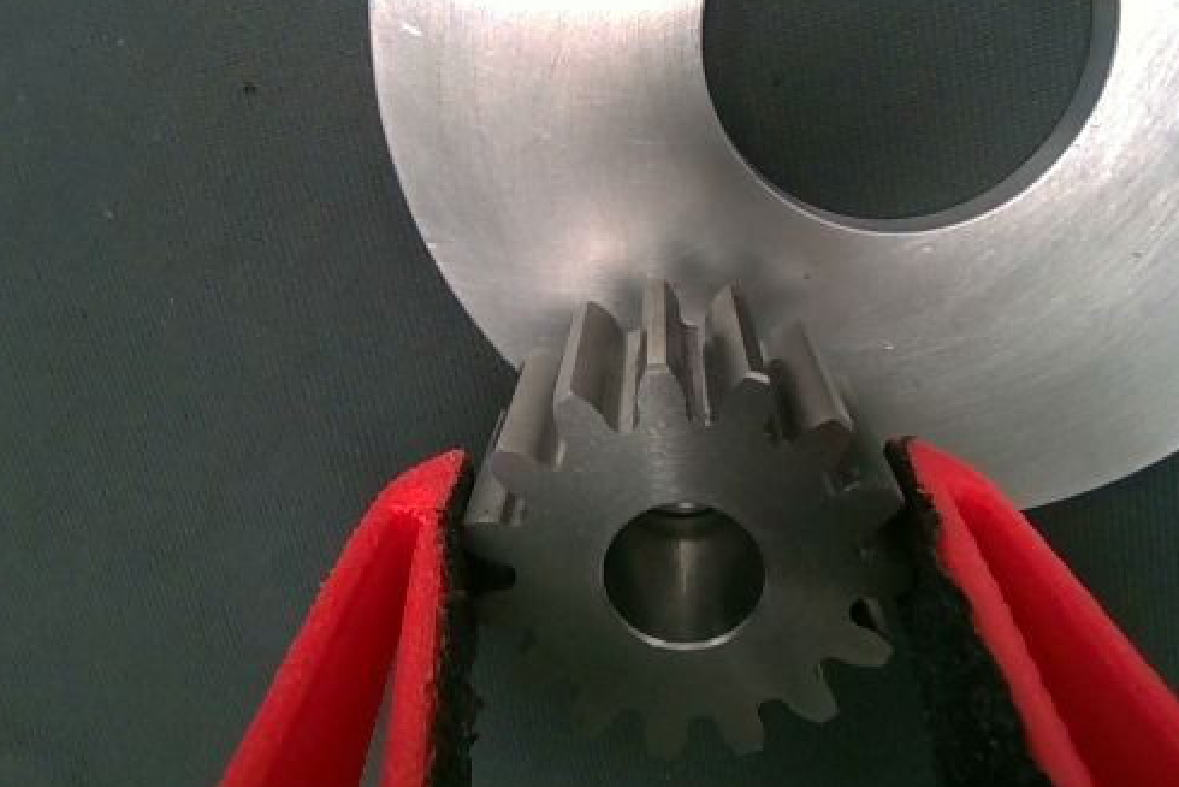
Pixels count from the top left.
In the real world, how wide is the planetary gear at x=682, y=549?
About 3.8 cm.

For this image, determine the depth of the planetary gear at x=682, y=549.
About 9.3 cm.

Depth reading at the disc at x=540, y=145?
About 12.2 cm.

